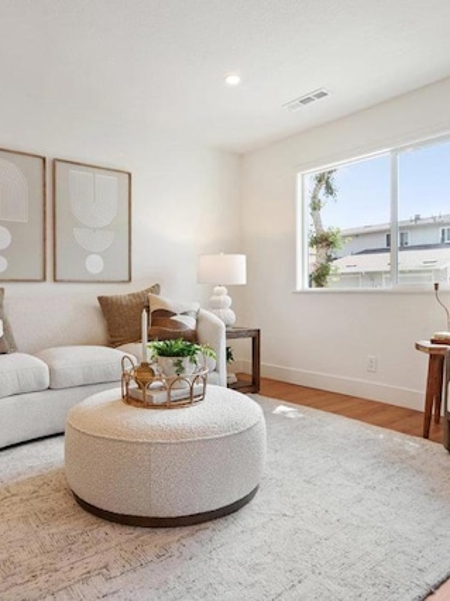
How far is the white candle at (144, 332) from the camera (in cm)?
189.2
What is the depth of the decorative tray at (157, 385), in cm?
183.1
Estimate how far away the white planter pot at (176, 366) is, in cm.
181.0
